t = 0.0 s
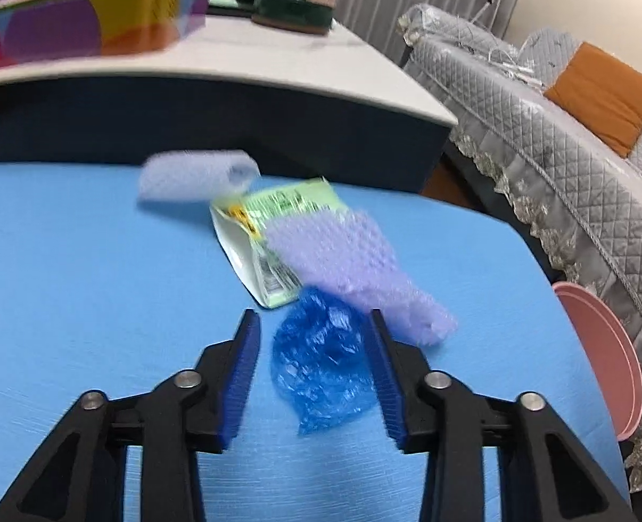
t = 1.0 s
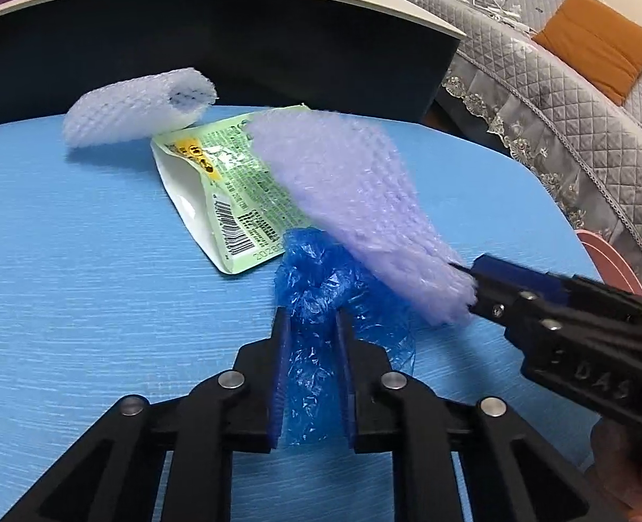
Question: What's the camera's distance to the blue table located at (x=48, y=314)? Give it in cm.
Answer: 10.5 cm.

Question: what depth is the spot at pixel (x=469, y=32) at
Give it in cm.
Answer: 74.9 cm.

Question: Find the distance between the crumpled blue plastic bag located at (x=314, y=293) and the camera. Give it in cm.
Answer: 11.9 cm.

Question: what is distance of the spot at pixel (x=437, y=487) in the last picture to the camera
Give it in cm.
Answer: 4.7 cm.

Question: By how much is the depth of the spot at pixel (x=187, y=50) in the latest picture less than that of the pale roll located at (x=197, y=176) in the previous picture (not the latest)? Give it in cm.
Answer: 4.8 cm.

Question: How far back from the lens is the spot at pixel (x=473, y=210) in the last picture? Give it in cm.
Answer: 21.7 cm.

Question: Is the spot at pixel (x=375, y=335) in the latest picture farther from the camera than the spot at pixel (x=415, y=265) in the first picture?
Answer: No.

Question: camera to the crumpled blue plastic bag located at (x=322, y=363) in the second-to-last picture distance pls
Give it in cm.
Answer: 17.9 cm.

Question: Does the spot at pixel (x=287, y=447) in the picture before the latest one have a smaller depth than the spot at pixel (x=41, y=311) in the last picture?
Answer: No.

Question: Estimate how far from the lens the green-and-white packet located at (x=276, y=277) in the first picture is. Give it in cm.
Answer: 22.2 cm.

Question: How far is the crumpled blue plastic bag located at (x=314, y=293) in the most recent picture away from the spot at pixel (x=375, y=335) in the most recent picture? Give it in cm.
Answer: 3.1 cm.

